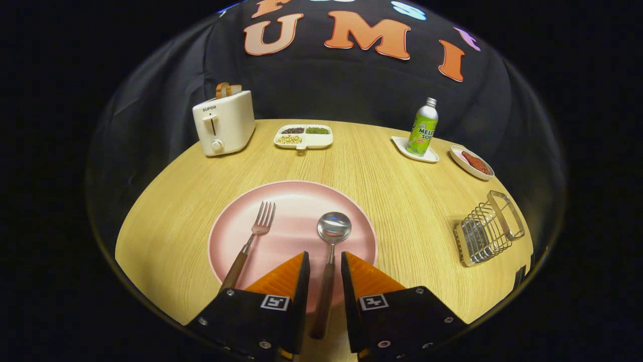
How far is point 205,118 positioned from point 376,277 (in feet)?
1.389

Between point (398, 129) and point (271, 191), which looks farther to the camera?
point (398, 129)

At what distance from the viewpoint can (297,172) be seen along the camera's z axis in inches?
12.48

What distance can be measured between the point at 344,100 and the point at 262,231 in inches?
24.89

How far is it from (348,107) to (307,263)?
26.30 inches

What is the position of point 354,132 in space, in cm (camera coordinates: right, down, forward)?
(9.8, -21.2, 52.1)

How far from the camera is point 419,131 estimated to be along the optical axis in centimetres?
36.6

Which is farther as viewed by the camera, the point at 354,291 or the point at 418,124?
the point at 418,124

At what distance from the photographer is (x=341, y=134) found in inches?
19.75

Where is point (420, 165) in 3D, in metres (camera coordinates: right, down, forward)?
(0.253, -0.068, 0.382)

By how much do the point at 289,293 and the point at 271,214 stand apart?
0.154 meters

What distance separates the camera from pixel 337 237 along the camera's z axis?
0.637 feet

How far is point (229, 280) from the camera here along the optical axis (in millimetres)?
115

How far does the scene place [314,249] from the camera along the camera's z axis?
18.6 centimetres

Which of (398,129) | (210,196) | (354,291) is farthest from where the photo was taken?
(398,129)

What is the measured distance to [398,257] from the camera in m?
0.183

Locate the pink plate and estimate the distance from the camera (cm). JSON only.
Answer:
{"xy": [294, 198], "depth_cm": 24.8}

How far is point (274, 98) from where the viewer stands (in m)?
0.595
